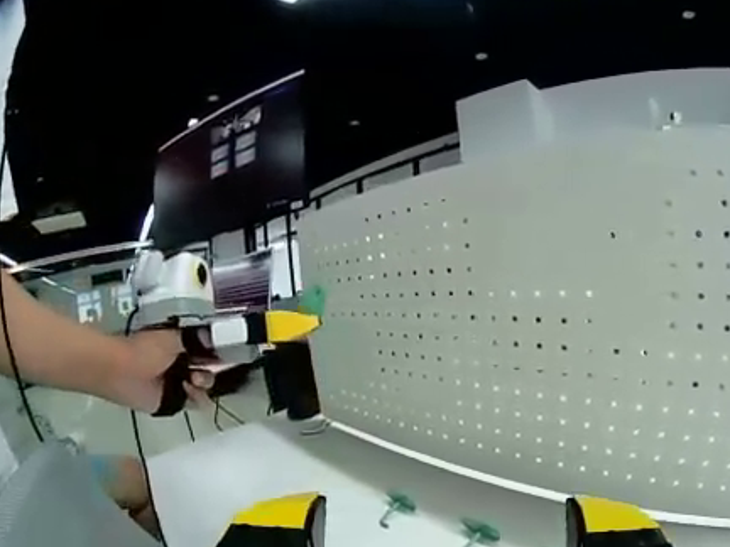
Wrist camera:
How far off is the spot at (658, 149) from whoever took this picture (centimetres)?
around 21.0 centimetres
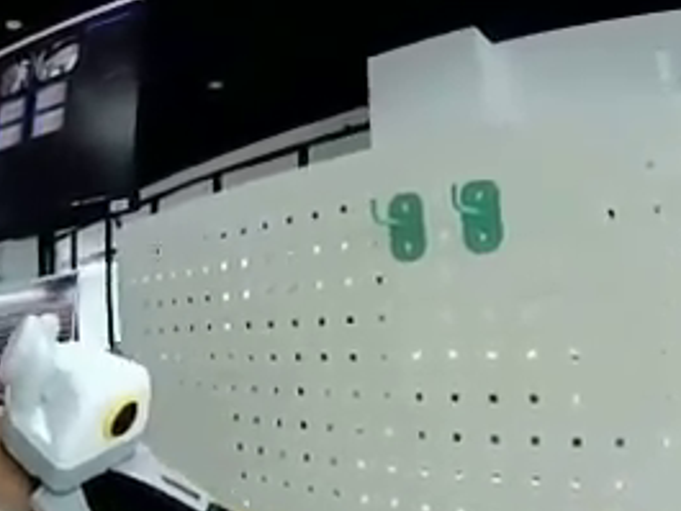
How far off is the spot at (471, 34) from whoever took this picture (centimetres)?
around 289.5 centimetres
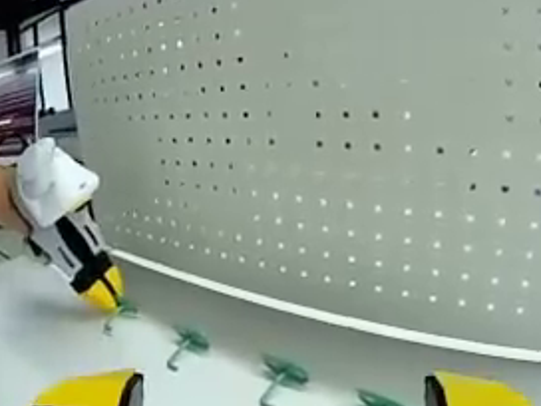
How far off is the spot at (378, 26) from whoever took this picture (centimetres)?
around 29.1 centimetres
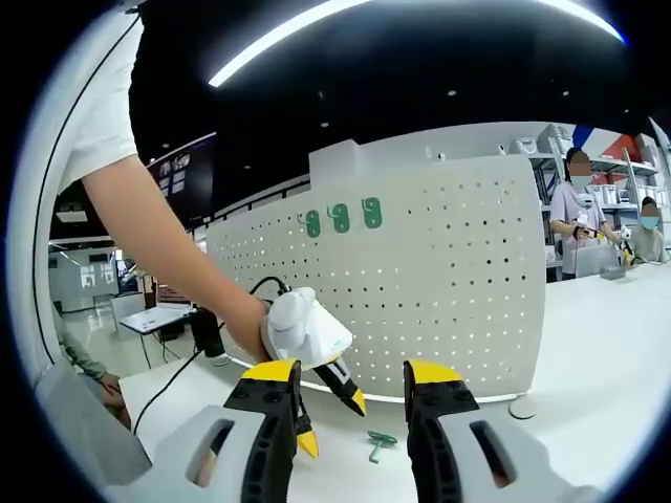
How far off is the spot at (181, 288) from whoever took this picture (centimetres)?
around 18.0 centimetres
